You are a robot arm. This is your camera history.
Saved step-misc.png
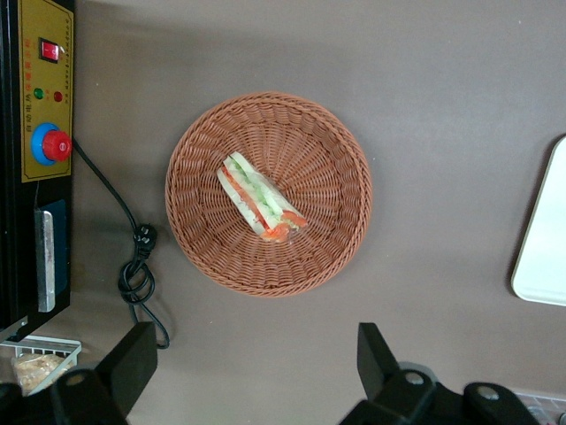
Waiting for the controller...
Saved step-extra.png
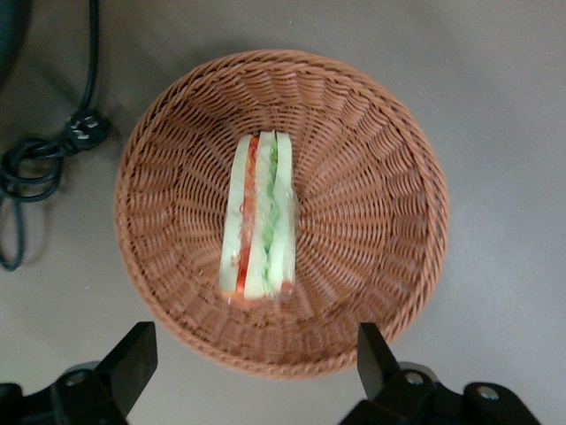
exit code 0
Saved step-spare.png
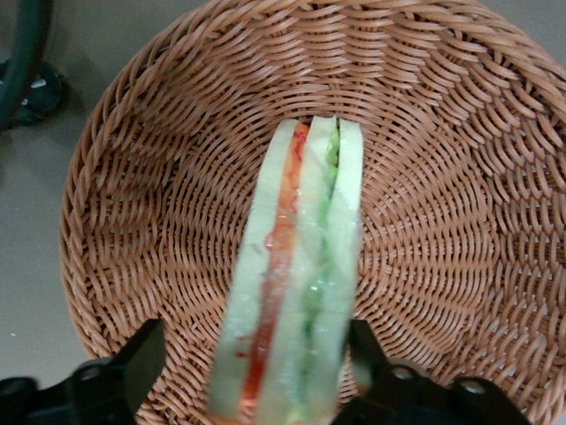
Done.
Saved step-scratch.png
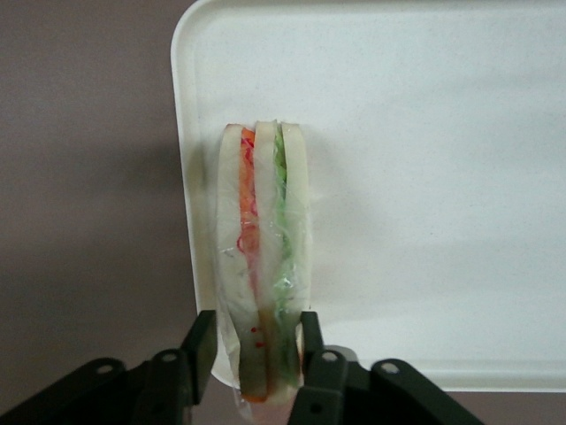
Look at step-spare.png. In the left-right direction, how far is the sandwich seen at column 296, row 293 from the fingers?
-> 0.7 in right
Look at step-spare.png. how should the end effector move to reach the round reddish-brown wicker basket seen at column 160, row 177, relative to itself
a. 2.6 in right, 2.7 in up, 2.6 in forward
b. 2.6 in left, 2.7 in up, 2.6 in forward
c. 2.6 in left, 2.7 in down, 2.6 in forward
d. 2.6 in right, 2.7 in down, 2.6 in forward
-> b. 2.6 in left, 2.7 in up, 2.6 in forward
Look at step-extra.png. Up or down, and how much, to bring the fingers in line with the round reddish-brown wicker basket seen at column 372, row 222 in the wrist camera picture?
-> 0.8 in up
